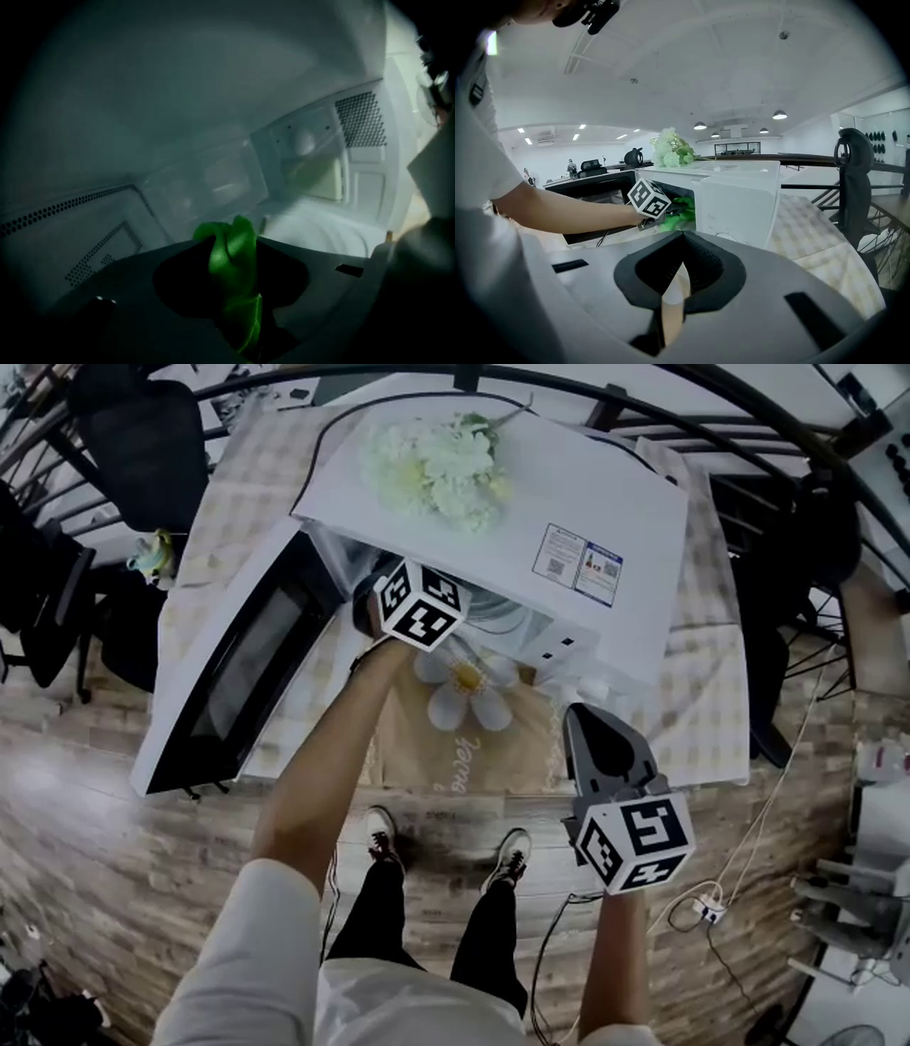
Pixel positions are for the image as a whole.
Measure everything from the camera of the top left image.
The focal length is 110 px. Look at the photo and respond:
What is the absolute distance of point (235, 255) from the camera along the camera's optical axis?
0.084m

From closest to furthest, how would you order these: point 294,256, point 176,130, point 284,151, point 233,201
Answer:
point 294,256 < point 176,130 < point 284,151 < point 233,201

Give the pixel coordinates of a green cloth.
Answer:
(234, 274)

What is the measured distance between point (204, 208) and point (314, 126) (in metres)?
0.257

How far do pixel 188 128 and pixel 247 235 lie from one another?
0.138 meters

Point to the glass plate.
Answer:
(324,231)

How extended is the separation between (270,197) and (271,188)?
2.3 cm

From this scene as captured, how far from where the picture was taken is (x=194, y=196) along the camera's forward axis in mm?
232

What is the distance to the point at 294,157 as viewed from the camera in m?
0.173

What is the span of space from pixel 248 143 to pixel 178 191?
0.201m

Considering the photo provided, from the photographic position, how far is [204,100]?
0.087m

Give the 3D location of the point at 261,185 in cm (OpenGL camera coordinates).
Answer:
(8.6, -0.7, -27.8)

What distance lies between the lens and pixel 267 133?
0.669 feet

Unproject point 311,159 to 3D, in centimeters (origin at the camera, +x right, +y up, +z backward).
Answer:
(13.1, 3.8, -14.3)

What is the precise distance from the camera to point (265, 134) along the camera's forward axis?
0.683ft

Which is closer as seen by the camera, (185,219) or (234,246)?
(234,246)

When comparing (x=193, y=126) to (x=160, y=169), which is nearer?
(x=193, y=126)

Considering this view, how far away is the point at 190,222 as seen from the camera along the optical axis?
0.232m

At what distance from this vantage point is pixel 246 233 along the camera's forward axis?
0.296 ft
